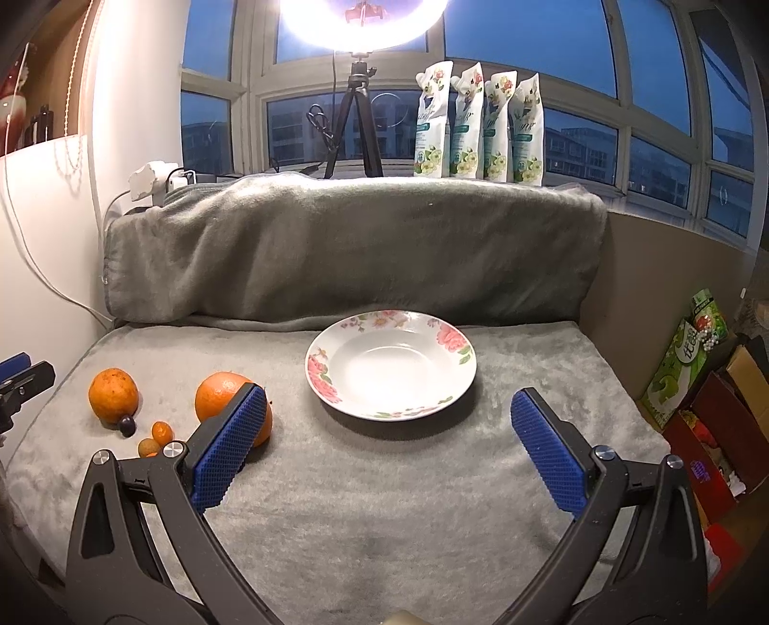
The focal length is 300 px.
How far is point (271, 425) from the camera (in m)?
0.238
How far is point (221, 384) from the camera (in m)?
0.208
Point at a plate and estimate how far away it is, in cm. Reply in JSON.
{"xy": [461, 355], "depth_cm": 30.6}
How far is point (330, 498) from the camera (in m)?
0.187
